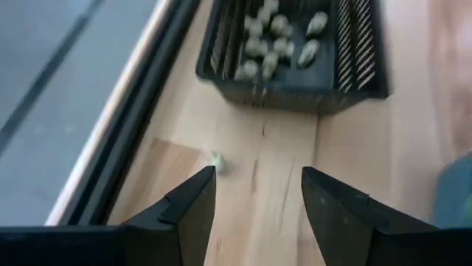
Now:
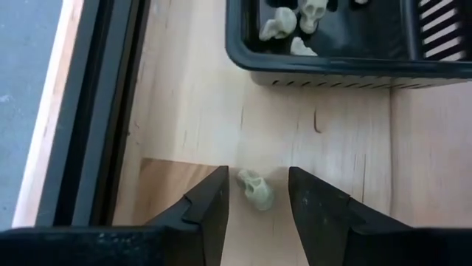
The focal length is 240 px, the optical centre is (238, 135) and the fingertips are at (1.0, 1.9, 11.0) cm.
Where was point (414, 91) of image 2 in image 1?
[335, 118]
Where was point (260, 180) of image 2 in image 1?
[220, 159]
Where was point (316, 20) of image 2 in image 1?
[270, 70]
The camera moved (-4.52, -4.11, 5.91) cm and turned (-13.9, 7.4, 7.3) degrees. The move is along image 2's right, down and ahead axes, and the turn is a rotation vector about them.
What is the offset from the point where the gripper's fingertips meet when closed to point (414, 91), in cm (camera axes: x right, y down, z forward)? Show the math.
Match in image 1: (335, 118)
Lens distortion: small
Corrected for the turn = (335, 118) rotated by (13.9, -7.4, -7.3) degrees = (298, 49)
Shift in x = 298 - 414 = -116 px
Pixels from centre = 298 - 238 = 60 px
Depth = (focal length * move right - pixels from centre * move ahead) / shift = (240 * (-4.52) - 60 * 5.91) / (-116) = (-1084.8 - 354.6) / (-116) = -1439.4 / (-116) = 12.4 cm
Right of the camera ≈ 9.3 cm
Down from the camera ≈ -2.3 cm
Offset = (right, down, depth) - fingertips = (9.3, -2.3, 12.4) - (1.0, 1.9, 11.0) = (8.3, -4.2, 1.4) cm
If I closed now, would that point be between the fingertips? no
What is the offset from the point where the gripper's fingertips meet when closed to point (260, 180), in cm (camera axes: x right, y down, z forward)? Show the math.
Match in image 1: (220, 159)
Lens distortion: small
Corrected for the turn = (220, 159) rotated by (13.9, -7.4, -7.3) degrees = (188, 105)
Shift in y = 105 - 180 = -75 px
Pixels from centre = 105 - 135 = -30 px
Depth = (focal length * move down - pixels from centre * move ahead) / shift = (240 * (-4.11) - (-30) * 5.91) / (-75) = (-986.4 - (-177.3)) / (-75) = -809.1 / (-75) = 10.8 cm
Right of the camera = (x - centre x) * depth / focal length = (260 - 238) * 10.8 / 240 = 1.0 cm
Down from the camera = (y - centre y) * depth / focal length = (180 - 135) * 10.8 / 240 = 2.0 cm
Offset = (right, down, depth) - fingertips = (1.0, 2.0, 10.8) - (1.0, 1.9, 11.0) = (0.0, 0.1, -0.2) cm
If I closed now, would that point be between the fingertips? yes
